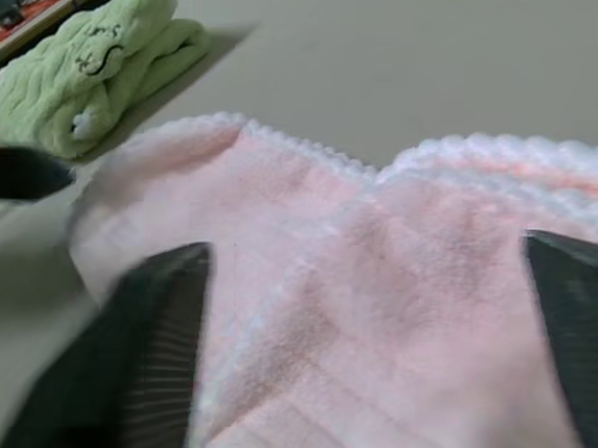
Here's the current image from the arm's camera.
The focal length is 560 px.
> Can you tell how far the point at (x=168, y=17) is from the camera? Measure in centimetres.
42.9 cm
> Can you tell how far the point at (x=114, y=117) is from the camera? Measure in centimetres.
40.6 cm
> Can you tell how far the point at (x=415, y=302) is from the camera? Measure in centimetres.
15.3 cm
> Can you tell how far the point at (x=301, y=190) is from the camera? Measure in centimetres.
24.6 cm
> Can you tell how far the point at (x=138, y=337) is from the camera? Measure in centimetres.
6.9 cm
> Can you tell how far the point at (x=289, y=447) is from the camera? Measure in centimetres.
15.0 cm
